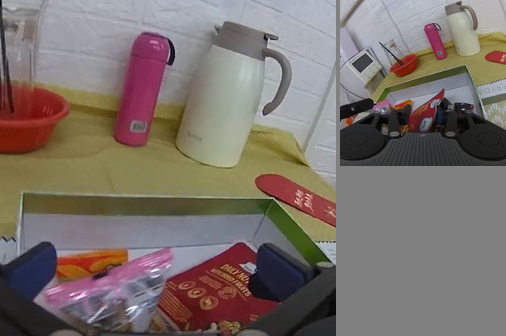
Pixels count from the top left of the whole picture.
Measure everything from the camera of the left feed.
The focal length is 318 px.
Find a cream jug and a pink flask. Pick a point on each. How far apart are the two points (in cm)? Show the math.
Cream jug: at (229, 98), depth ≈ 52.9 cm
Pink flask: at (141, 90), depth ≈ 52.5 cm
Offset in the image plane ≈ 15.2 cm
Depth offset = 52.9 - 52.5 = 0.4 cm
Total distance = √(offset in the image plane² + depth offset²) = √(15.2² + 0.4²) = 15.2 cm
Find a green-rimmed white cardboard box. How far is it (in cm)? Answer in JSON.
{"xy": [151, 222], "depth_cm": 31.3}
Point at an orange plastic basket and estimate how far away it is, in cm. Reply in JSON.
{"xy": [12, 125], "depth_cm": 38.2}
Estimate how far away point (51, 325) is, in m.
0.06
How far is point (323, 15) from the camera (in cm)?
60.3
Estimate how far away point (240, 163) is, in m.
0.62
